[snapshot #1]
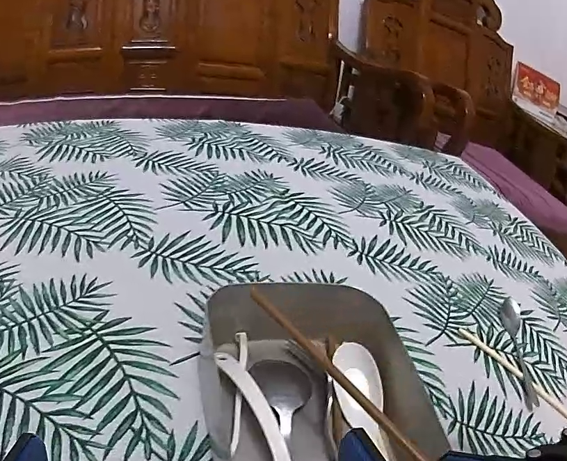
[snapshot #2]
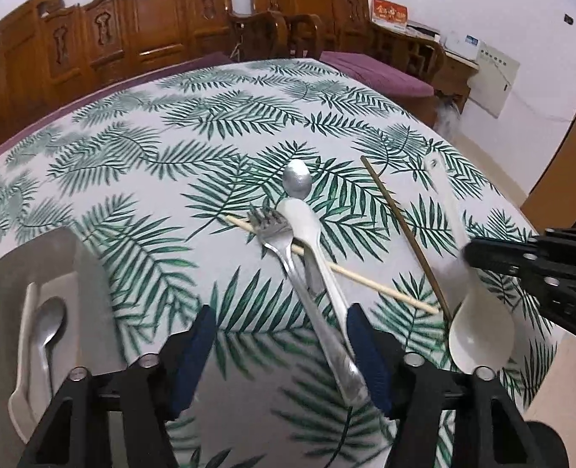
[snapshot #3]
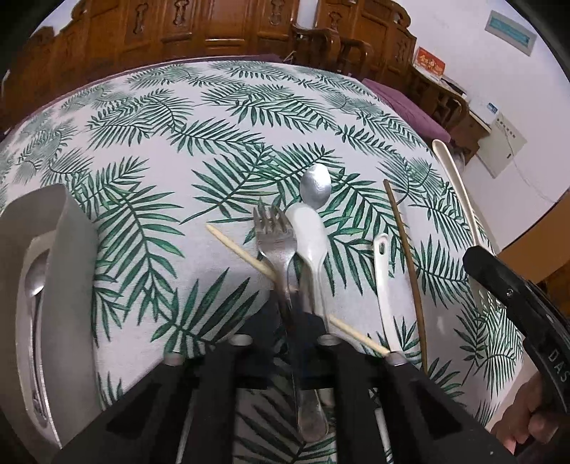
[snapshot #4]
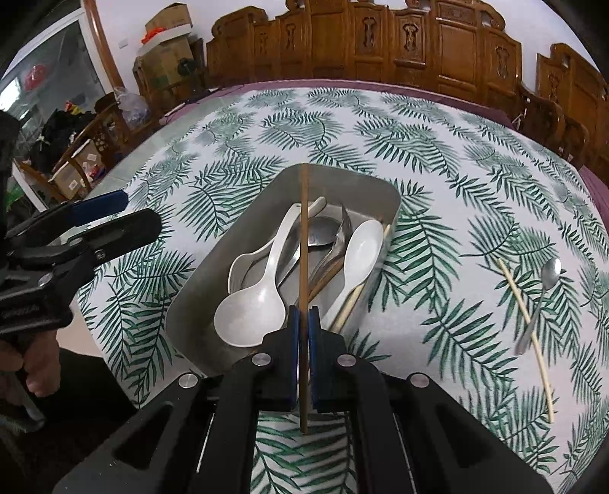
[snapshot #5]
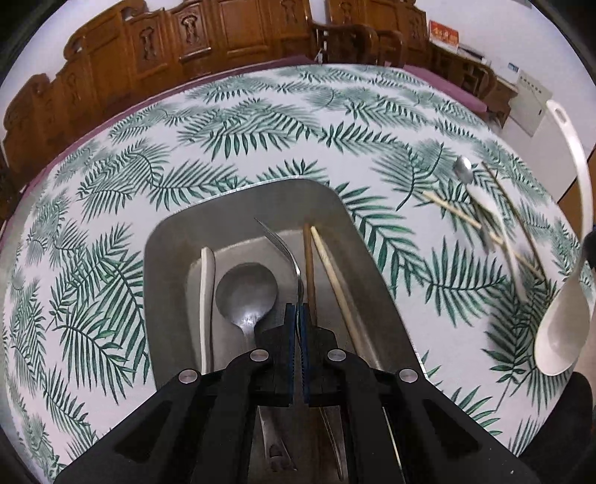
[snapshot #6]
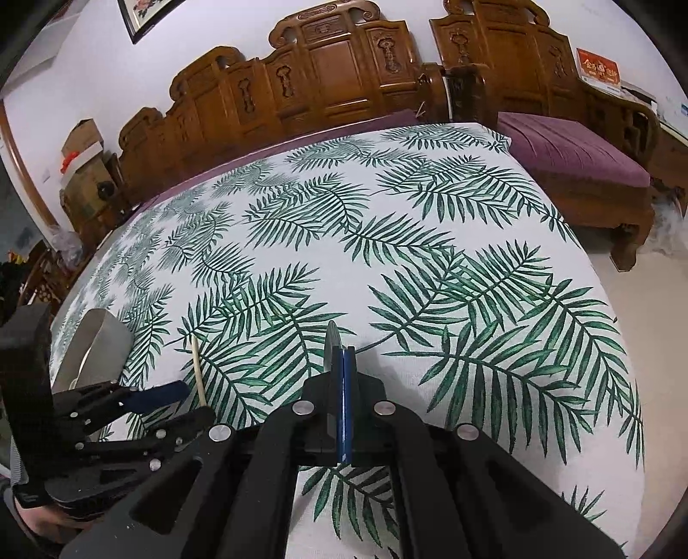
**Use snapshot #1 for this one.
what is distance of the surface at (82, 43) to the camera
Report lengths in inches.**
44.0

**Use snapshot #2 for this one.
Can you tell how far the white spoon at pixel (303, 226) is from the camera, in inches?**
8.0

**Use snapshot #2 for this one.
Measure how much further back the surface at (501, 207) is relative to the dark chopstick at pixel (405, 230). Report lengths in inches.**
1.9

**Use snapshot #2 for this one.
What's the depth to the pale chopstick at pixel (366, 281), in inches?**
7.7

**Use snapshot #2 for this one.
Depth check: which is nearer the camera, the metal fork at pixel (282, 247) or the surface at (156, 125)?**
metal fork at pixel (282, 247)

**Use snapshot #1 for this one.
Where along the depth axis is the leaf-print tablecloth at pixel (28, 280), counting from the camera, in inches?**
12.0

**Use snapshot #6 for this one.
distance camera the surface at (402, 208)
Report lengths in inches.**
10.8

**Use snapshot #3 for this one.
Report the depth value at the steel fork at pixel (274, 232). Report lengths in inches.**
6.1

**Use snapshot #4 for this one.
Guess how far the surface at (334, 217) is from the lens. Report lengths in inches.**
9.8

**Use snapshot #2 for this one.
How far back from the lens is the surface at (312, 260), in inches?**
7.8

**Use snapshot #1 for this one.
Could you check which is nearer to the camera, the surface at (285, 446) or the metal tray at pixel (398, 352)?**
surface at (285, 446)

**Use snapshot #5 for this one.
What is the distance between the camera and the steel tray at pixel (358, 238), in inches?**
4.8

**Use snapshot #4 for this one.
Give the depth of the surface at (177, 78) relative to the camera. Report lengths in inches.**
46.9

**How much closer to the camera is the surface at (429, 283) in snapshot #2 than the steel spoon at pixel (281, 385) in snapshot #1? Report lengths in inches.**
2.7

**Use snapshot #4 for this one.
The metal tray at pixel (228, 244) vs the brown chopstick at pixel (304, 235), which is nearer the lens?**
brown chopstick

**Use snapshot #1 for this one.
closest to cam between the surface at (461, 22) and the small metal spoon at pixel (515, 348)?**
small metal spoon at pixel (515, 348)

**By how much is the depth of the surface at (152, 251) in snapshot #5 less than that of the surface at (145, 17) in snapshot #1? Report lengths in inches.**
40.8

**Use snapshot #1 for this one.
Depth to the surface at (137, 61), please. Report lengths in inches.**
46.7

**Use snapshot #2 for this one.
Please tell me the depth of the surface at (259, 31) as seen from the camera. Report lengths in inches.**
26.2

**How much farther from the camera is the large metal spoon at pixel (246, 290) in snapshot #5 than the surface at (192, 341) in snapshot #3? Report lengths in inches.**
1.4

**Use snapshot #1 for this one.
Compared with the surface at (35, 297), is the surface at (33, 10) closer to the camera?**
No.

